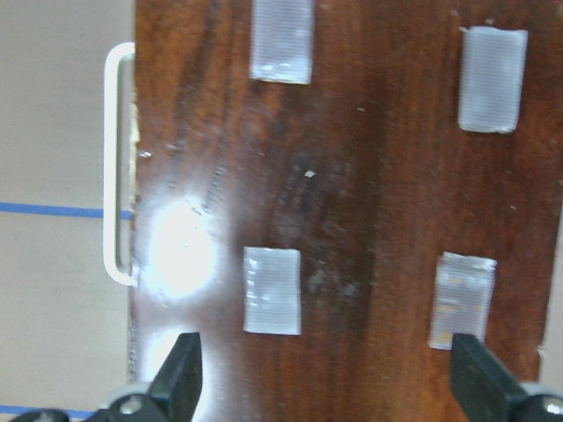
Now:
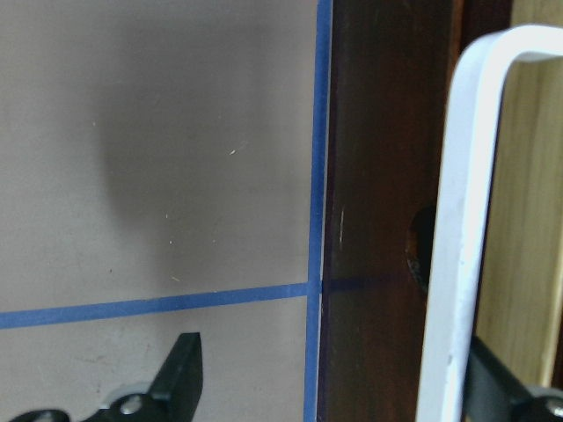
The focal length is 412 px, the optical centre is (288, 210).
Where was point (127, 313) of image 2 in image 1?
[72, 216]
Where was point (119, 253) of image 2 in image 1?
[70, 179]
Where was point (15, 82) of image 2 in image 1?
[28, 82]
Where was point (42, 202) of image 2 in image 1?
[34, 146]
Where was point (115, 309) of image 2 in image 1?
[66, 213]
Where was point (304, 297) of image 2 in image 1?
hidden
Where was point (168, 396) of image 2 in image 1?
on the gripper
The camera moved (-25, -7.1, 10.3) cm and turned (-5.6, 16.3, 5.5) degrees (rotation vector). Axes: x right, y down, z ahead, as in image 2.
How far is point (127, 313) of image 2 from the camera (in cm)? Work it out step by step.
Same point in image 1: (72, 216)
Lens distortion: small
With the camera's turn undone = (72, 216) rotated by (5.6, -16.3, -5.5) degrees = (-110, 204)
Parallax in x = -110 - 127 = -237 px
Pixels from centre = -110 - 288 = -398 px
Depth = (focal length * move right - pixels from centre * move ahead) / parallax = (412 * (-25) - (-398) * 10.3) / (-237) = (-10300 - (-4099.4)) / (-237) = -6200.6 / (-237) = 26.2 cm
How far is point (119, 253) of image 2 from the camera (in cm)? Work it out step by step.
Same point in image 1: (70, 179)
Lens distortion: small
With the camera's turn undone = (70, 179) rotated by (5.6, -16.3, -5.5) degrees = (-121, 159)
Parallax in x = -121 - 119 = -240 px
Pixels from centre = -121 - 288 = -409 px
Depth = (focal length * move right - pixels from centre * move ahead) / parallax = (412 * (-25) - (-409) * 10.3) / (-240) = (-10300 - (-4212.7)) / (-240) = -6087.3 / (-240) = 25.4 cm
